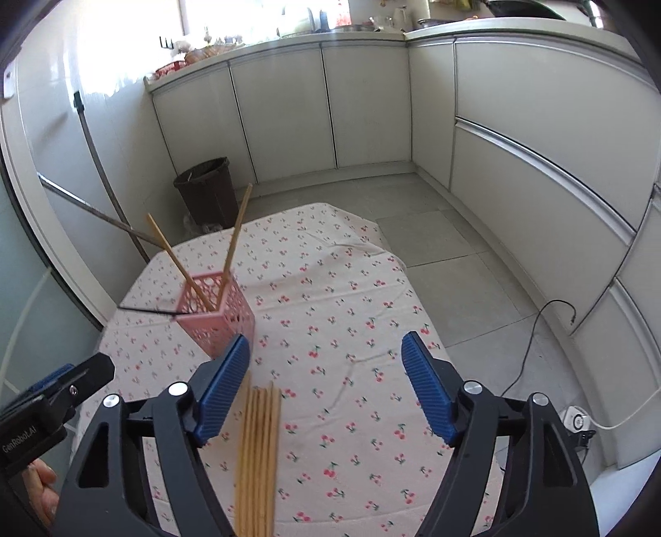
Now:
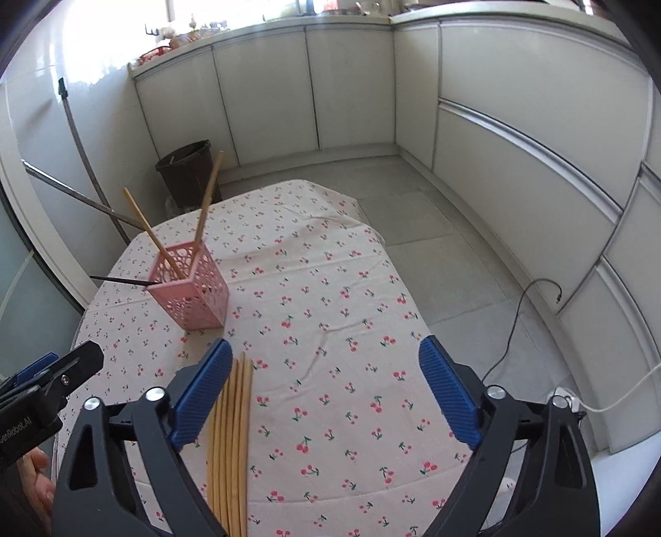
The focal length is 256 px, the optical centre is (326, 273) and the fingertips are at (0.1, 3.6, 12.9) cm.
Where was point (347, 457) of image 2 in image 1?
[371, 480]
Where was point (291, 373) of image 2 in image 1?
[319, 402]
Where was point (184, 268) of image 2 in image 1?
[211, 297]
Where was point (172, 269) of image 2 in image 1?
[199, 297]
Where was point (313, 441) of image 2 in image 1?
[339, 466]
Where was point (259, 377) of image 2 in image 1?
[287, 405]
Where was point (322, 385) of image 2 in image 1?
[348, 414]
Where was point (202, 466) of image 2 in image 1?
[230, 488]
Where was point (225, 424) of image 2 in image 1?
[254, 450]
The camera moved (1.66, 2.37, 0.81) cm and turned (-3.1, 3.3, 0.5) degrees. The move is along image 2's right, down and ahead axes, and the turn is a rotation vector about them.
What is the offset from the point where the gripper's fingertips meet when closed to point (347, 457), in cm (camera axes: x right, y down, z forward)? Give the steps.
Same point in image 1: (371, 480)
Lens distortion: too large to triangulate
Estimated depth ≈ 20.2 cm
Right of the camera ≈ 2.1 cm
Down from the camera ≈ 18.0 cm
Offset = (right, down, depth) - fingertips = (2.1, 18.0, 20.2) - (0.1, 3.6, 12.9) = (2.0, 14.4, 7.3) cm
Between the fingers? no
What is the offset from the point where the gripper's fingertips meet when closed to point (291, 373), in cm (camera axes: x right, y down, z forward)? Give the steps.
Same point in image 1: (319, 402)
Lens distortion: too large to triangulate
Estimated depth ≈ 27.2 cm
Right of the camera ≈ -3.9 cm
Down from the camera ≈ 11.3 cm
Offset = (right, down, depth) - fingertips = (-3.9, 11.3, 27.2) - (0.1, 3.6, 12.9) = (-4.0, 7.7, 14.3) cm
Between the fingers? no
